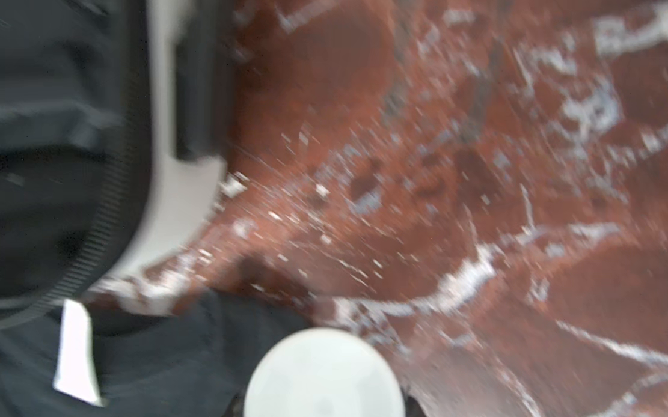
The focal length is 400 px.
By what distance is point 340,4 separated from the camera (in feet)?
0.724

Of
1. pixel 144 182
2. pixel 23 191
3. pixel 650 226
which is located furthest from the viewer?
pixel 23 191

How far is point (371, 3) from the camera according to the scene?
0.219 m

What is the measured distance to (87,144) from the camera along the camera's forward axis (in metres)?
0.220

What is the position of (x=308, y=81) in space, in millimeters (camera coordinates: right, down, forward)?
(-15, -67, 223)

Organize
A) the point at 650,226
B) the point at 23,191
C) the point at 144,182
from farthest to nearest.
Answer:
1. the point at 23,191
2. the point at 650,226
3. the point at 144,182

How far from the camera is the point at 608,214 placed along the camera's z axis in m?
0.204

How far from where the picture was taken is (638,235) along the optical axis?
0.202 metres

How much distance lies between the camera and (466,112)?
8.36 inches

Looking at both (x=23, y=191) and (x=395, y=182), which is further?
(x=23, y=191)

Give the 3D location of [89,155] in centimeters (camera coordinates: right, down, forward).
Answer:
(-14.3, -2.9, 23.1)

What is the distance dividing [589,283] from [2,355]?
0.317 m

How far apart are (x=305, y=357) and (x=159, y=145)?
88 mm

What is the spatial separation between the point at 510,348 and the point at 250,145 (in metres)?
0.168

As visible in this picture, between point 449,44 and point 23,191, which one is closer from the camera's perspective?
point 449,44

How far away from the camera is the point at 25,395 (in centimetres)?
22.7

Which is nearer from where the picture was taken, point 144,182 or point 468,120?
point 144,182

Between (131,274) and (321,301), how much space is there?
0.373 feet

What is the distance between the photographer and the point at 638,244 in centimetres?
20.2

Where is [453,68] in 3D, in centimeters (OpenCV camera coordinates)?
(6.2, -7.0, 21.3)

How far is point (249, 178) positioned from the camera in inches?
8.97

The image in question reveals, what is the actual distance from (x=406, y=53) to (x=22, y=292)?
195mm

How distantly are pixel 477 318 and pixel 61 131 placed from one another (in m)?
0.245
